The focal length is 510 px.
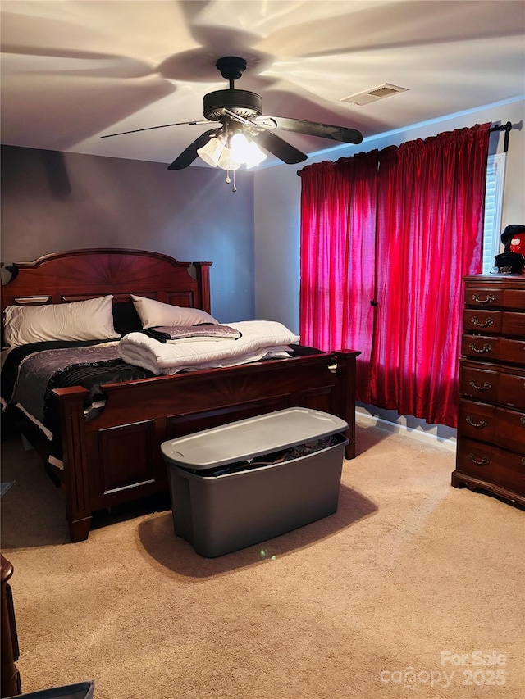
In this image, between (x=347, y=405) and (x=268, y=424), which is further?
(x=347, y=405)

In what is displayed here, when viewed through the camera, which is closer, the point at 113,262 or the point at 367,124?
the point at 367,124

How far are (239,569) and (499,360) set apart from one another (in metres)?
1.79

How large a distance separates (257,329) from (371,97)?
153 cm

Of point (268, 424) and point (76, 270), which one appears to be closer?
point (268, 424)

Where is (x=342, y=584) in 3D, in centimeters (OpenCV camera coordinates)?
(35, 102, 221)

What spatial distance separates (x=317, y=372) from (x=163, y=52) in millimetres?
1991

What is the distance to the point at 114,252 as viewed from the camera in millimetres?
4461

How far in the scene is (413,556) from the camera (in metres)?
2.43

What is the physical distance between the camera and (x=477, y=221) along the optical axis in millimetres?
3318

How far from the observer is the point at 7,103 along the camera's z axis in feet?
9.95

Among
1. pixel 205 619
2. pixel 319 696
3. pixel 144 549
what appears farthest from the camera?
pixel 144 549

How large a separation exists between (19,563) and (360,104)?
314 centimetres

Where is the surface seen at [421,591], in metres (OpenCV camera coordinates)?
(0.67, 1.02, 2.17)

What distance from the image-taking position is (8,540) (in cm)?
262

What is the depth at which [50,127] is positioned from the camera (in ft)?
11.6

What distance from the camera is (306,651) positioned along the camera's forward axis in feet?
6.00

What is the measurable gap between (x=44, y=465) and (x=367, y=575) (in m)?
2.26

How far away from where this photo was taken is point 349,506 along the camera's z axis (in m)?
2.91

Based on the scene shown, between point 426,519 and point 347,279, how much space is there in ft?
6.89

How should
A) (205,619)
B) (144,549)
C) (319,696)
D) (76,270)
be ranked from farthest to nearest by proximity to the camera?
(76,270)
(144,549)
(205,619)
(319,696)

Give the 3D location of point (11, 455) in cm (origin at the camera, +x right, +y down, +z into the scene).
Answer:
(-186, 79, 380)

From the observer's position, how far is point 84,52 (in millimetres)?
2307
